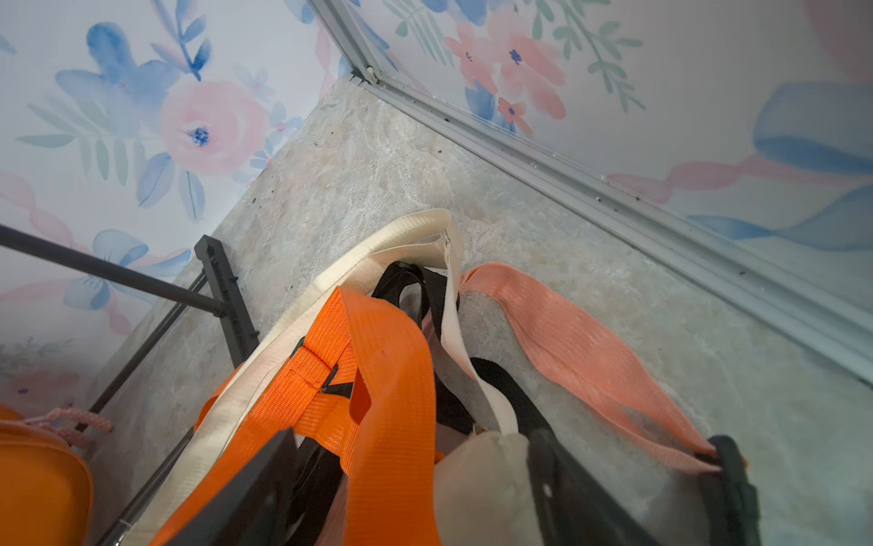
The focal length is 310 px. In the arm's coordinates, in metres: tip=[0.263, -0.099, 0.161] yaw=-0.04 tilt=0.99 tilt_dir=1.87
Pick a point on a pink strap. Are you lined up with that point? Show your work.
Pink strap: pixel (577, 353)
Where the gripper would land if it went straight down: (515, 437)
Gap right in the image ≈ 0.051 m
Gap up in the image ≈ 0.047 m
Image right, in the arm's axes = (cos(yaw), sin(yaw)) = (cos(-0.04), sin(-0.04)) = (0.999, -0.040)
Image up, in the arm's axes = (-sin(yaw), cos(yaw)) = (0.040, 0.999)
Move = gap right × image right + gap up × image up = 0.051 × (0.999, -0.040) + 0.047 × (0.040, 0.999) = (0.053, 0.045) m
New position = tip + move = (0.263, -0.099) + (0.053, 0.045) = (0.316, -0.054) m
Length of the move = √(0.053² + 0.045²) = 0.070 m
Lined up (within 0.02 m)? 0.070 ≥ 0.02, so no
